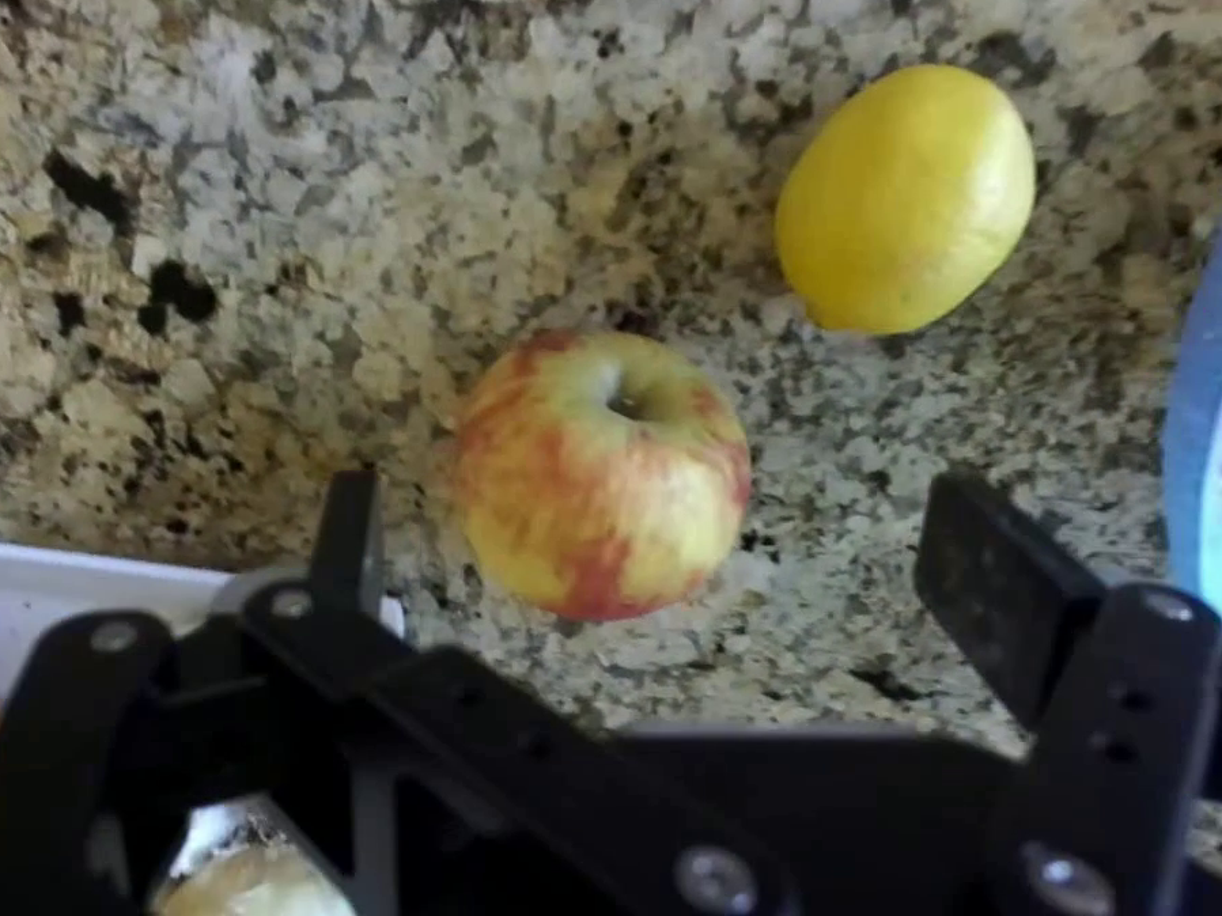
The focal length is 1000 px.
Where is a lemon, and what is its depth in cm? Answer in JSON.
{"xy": [905, 197], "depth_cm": 24.0}
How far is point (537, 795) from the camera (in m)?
0.08
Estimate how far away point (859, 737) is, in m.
0.10
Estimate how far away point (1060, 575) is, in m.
0.13
